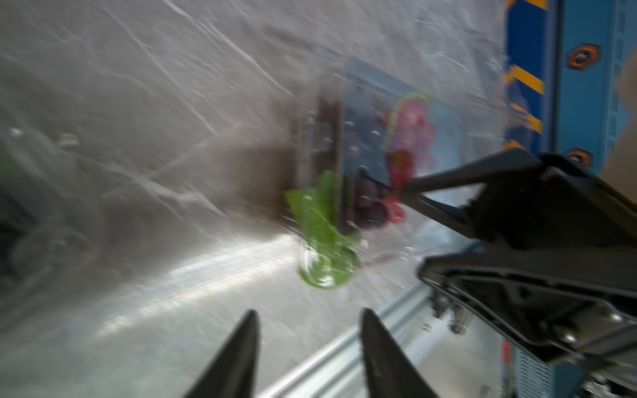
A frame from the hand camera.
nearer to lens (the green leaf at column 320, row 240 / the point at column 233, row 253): green leaf at column 320, row 240
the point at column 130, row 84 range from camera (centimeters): 12.3
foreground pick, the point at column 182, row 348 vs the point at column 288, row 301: point at column 182, row 348
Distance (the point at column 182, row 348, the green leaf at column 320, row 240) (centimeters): 11.3
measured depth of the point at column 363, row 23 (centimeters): 22.5
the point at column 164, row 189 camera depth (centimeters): 13.5
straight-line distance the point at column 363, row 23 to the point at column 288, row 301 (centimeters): 25.9
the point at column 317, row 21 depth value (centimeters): 19.2
